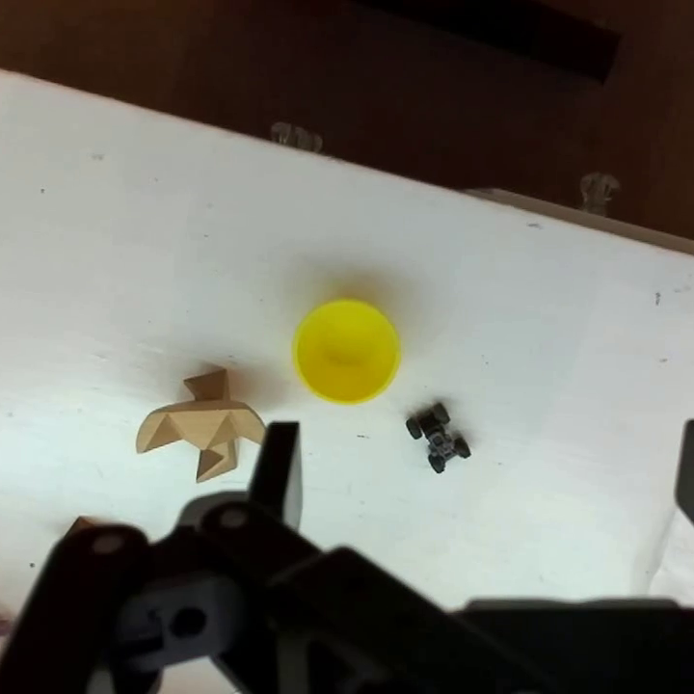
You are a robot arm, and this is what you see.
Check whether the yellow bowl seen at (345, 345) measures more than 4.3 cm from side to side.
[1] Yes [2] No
[1]
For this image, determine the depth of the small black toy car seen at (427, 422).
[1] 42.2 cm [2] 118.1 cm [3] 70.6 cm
[1]
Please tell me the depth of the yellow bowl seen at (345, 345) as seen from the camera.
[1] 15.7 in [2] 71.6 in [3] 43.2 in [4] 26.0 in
[1]
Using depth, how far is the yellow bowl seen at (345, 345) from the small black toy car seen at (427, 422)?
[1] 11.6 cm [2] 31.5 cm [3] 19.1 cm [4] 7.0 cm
[4]
